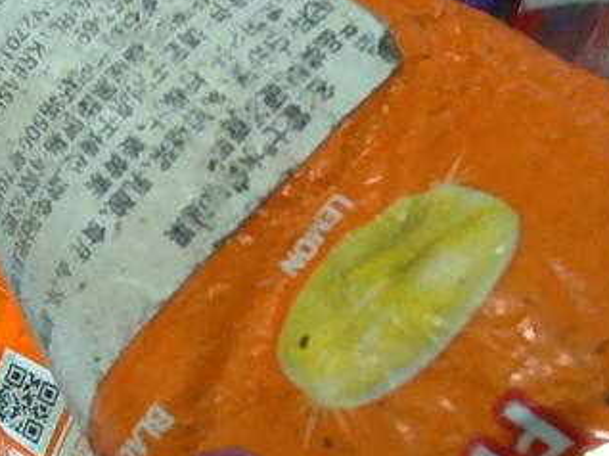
Operator: The surface at (198,25) or the surface at (35,437), which one's closer?
[A] the surface at (35,437) [B] the surface at (198,25)
Robot: [B] the surface at (198,25)
Operator: What's the camera's distance to the orange snack packet at (255,200)?
[A] 2.7 cm [B] 1.3 cm [C] 5.8 cm [D] 12.4 cm
Robot: [C] 5.8 cm
Operator: Quick check: how far is the orange snack packet at (255,200) from the surface at (270,33)?
[A] 6.2 cm [B] 3.1 cm [C] 12.5 cm [D] 1.5 cm
Robot: [D] 1.5 cm
Operator: Where along the depth axis is the surface at (171,297), counting from the camera?
[A] 5.6 cm [B] 9.7 cm
Robot: [A] 5.6 cm
Operator: More than 10 cm between the camera and the surface at (179,60)?
[A] No [B] Yes
Robot: [A] No
Operator: How far away does the surface at (125,81) sit from the point where this was shot?
[A] 10.9 cm [B] 6.4 cm [C] 18.7 cm
Robot: [B] 6.4 cm
